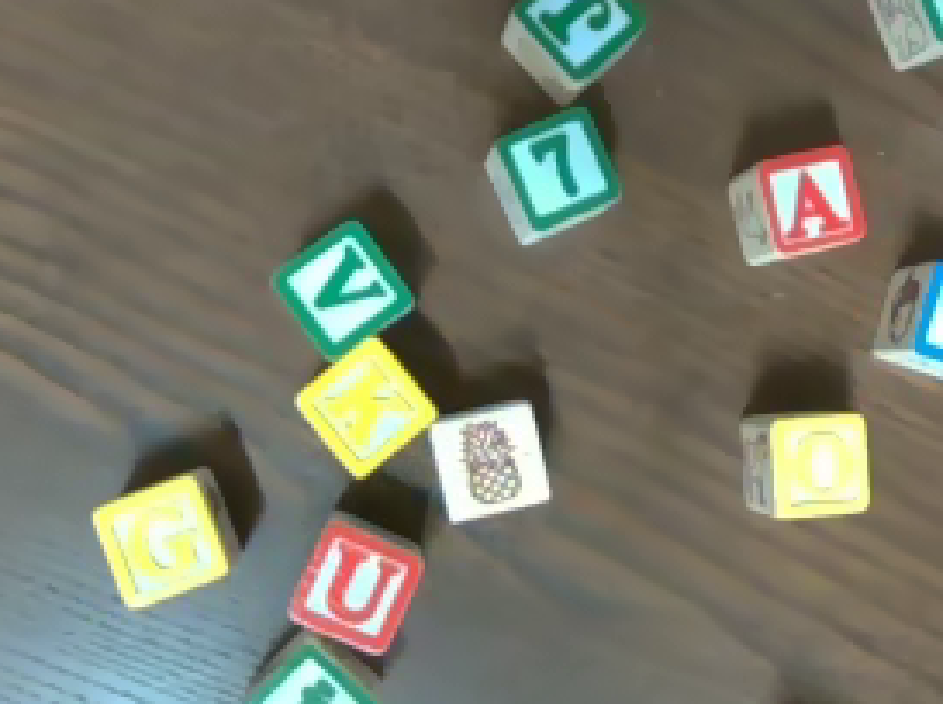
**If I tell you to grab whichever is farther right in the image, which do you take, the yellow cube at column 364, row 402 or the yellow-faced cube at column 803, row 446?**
The yellow-faced cube

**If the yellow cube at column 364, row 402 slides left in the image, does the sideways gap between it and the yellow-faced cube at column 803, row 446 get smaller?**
No

